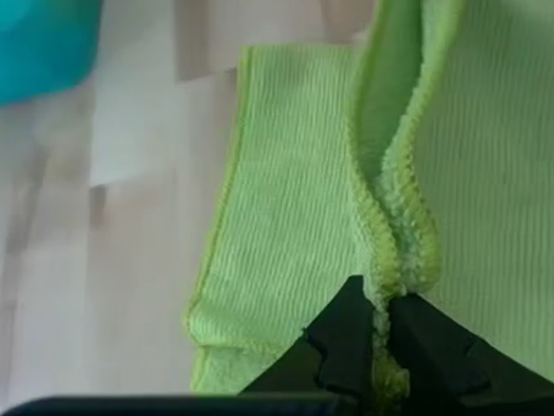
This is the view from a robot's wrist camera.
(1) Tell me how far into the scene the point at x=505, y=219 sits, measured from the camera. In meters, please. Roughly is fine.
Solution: Approximately 0.14 meters.
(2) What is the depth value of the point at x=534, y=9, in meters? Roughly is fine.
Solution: Approximately 0.16 meters.
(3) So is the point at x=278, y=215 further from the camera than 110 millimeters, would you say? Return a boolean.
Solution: True
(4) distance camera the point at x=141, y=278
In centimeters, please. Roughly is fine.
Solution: Approximately 20 centimeters.
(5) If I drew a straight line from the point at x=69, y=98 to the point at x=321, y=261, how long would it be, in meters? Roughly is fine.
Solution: Approximately 0.16 meters.
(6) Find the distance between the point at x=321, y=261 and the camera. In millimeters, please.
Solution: Approximately 164 millimeters.
